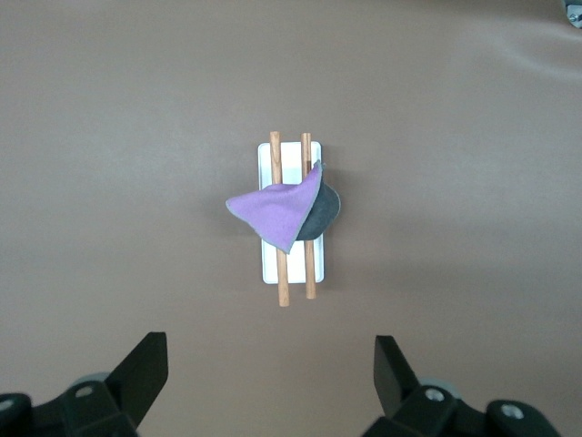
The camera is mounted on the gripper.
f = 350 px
How far is the spot at pixel (275, 396) located from the spot at pixel (302, 140), in centimeters? A rough figure will do. Return JSON.
=> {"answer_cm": 46}
Would you say the spot at pixel (403, 393) or the spot at pixel (275, 396) is farther from the camera? Return JSON.
=> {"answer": "spot at pixel (275, 396)"}
Please tell me the depth of the spot at pixel (152, 155) as seen from the camera. Measure in centimeters. A rough figure will do. Return JSON.
=> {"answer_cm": 60}
